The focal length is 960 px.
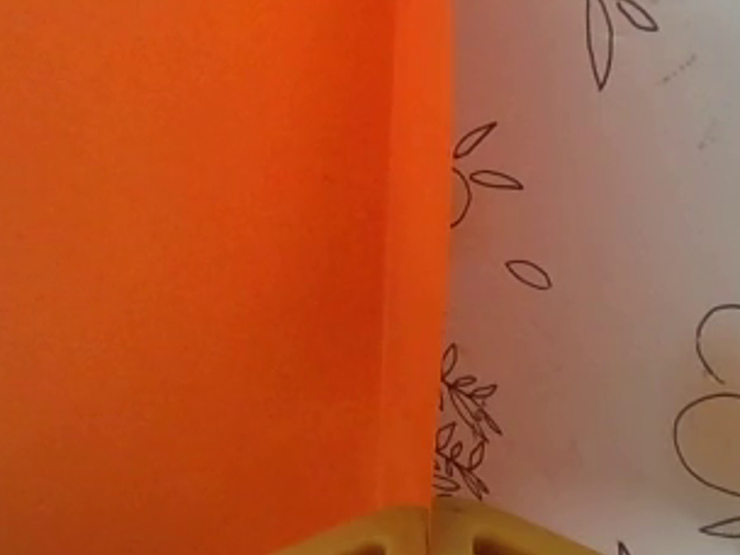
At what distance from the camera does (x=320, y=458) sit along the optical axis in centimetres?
12.0

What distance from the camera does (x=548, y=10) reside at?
0.329 feet

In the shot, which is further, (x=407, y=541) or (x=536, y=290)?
(x=536, y=290)

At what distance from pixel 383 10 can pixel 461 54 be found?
0.034 feet

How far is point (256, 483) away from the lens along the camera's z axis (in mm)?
121

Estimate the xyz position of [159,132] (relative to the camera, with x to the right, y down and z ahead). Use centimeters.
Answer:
(-2.4, -1.6, 10.9)

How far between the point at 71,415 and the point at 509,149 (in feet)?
0.197

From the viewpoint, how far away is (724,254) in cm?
9.3

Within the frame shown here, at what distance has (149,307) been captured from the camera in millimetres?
114

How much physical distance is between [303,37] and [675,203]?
0.045m

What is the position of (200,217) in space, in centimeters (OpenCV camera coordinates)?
(-1.9, -0.7, 11.2)

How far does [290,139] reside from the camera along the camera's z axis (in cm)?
11.0

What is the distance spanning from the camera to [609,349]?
0.340 ft

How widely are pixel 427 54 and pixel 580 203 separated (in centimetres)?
2.3

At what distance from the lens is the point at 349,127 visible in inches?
4.32

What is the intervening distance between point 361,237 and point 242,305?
16 mm

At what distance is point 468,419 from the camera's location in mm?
119

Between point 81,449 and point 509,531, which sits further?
point 81,449

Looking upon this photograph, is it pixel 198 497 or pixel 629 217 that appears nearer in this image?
pixel 629 217

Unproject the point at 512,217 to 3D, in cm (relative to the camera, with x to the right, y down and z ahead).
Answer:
(1.6, -0.7, 10.9)
